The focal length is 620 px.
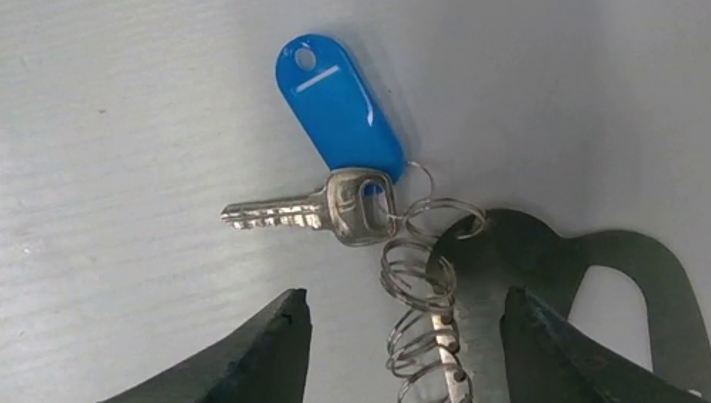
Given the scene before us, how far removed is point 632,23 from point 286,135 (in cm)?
10.1

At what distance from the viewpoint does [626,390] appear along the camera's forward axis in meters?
0.081

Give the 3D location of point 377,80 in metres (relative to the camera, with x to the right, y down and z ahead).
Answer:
(0.007, -0.034, 0.175)

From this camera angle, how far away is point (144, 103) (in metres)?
0.186

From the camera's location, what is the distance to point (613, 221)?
0.574ft

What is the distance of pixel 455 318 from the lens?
18.8cm

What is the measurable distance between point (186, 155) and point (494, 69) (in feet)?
0.305

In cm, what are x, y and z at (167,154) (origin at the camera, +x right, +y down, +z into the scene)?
(-5.5, -1.4, 18.8)

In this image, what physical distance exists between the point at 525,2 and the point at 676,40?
43 millimetres

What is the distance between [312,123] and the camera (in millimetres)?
171

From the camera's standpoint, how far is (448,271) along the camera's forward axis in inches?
7.25

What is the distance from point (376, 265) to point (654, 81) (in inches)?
3.78

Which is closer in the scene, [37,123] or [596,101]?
[596,101]

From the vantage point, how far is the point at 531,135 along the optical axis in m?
0.173

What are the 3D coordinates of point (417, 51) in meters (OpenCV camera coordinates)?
(0.018, -0.041, 0.172)

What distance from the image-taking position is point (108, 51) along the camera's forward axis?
0.184 m

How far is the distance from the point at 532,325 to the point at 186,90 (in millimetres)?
121

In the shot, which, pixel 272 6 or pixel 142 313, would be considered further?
pixel 142 313

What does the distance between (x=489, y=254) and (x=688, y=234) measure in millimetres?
59

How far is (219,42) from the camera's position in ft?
0.587

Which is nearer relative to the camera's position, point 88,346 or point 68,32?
point 68,32
